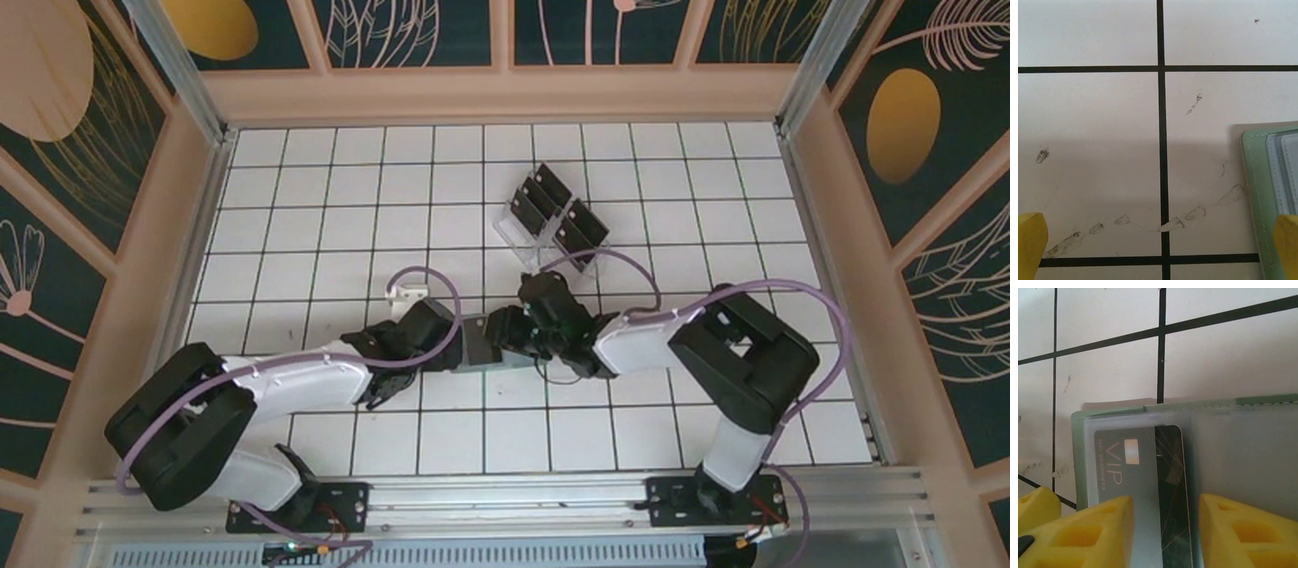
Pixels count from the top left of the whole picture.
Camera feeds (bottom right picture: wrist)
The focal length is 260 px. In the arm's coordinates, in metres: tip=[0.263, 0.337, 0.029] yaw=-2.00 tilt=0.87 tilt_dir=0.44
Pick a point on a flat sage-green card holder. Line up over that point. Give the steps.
Flat sage-green card holder: pixel (1291, 462)
Going straight down, the gripper lands at: (1188, 500)
Error right in the image ≈ 0.038 m
Error up in the image ≈ 0.018 m
Image right, in the arm's axes = (cos(yaw), sin(yaw)) = (cos(-2.00), sin(-2.00)) = (-0.416, -0.909)
Image up, in the arm's axes = (-sin(yaw), cos(yaw)) = (0.909, -0.416)
Move = error right × image right + error up × image up = 0.038 × (-0.416, -0.909) + 0.018 × (0.909, -0.416) = (0.001, -0.042) m
Target = tip + move = (0.263, 0.337) + (0.001, -0.042) = (0.264, 0.295) m
Length of the move = √(0.001² + (-0.042)²) = 0.042 m
Lined up before moving (within 0.02 m)? 0.042 ≥ 0.02, so no
